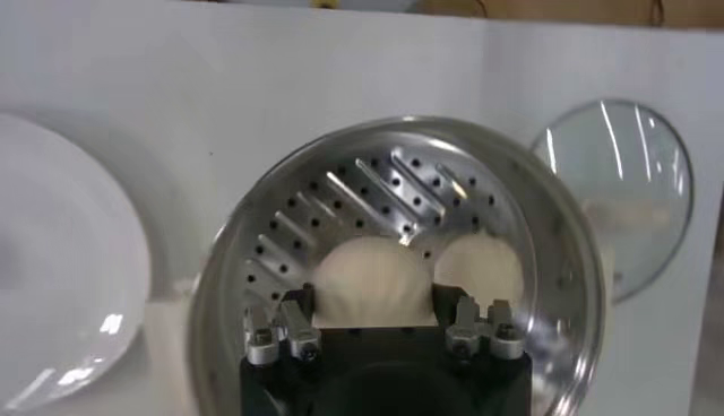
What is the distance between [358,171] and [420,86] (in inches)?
7.76

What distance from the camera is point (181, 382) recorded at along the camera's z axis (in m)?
0.249

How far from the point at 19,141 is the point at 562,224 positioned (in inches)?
20.14

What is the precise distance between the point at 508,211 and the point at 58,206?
45.7 cm

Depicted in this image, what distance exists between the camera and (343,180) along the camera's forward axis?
0.305m

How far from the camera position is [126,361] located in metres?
0.436

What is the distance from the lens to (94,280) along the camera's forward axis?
1.343ft

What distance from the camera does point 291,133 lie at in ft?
1.410

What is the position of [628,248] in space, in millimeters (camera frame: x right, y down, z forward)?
(385, 49, 539)

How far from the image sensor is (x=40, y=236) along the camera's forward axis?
0.396 m

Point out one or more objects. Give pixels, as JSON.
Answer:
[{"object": "bun", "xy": [373, 285]}]

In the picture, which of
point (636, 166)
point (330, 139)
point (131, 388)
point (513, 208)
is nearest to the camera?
point (330, 139)

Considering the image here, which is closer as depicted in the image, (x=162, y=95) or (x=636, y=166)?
(x=162, y=95)

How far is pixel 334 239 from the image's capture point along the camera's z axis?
12.22 inches

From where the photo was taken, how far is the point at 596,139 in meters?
0.498

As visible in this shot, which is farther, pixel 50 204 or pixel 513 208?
pixel 50 204

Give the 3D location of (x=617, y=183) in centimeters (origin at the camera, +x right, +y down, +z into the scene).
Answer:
(35.2, -4.3, 51.5)

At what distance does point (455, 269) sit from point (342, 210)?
10.8 cm
